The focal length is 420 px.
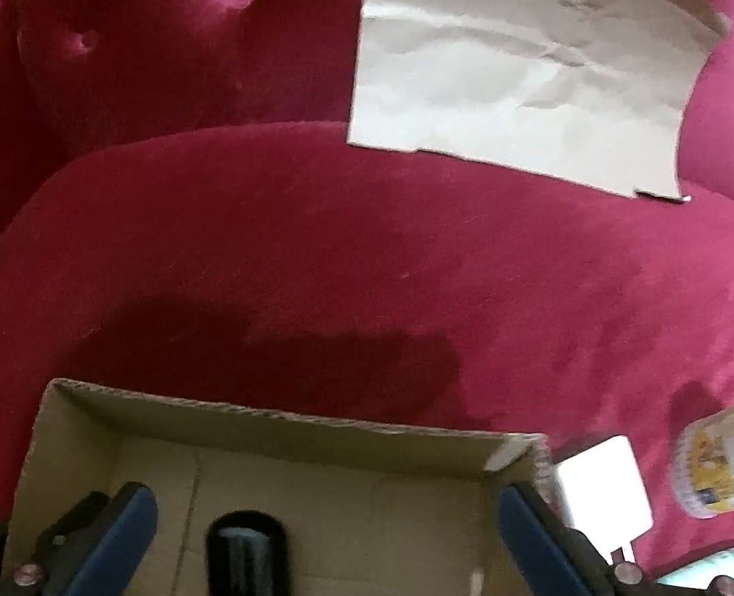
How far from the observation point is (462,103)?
30.7cm

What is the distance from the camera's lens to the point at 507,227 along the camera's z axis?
0.875ft

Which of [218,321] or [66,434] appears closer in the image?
[66,434]

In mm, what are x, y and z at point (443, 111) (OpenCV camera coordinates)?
(63, -153, 310)

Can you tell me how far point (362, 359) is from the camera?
21.7 cm

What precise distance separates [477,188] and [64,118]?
0.463 metres

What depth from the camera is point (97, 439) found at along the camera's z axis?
0.170 m

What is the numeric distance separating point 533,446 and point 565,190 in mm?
230

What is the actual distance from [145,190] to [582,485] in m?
0.378

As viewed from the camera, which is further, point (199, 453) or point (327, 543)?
point (199, 453)

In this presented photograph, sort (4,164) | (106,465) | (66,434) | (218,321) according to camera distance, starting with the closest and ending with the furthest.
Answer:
(66,434) < (106,465) < (218,321) < (4,164)

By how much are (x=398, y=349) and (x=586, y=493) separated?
122 millimetres

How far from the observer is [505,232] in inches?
10.42

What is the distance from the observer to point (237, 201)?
29.4cm

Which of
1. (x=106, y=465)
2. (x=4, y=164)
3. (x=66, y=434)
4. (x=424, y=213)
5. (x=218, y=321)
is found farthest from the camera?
(x=4, y=164)

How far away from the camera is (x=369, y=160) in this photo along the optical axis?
0.310 m

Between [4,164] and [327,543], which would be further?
[4,164]

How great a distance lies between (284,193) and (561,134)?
0.231m

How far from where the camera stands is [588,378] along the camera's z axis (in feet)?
0.678

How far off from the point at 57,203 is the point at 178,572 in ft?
1.219

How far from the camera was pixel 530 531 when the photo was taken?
83mm

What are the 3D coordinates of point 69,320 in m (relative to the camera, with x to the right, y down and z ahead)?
(-0.212, 0.008, 0.242)

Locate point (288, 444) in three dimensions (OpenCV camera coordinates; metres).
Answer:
(-0.032, 0.060, 0.160)
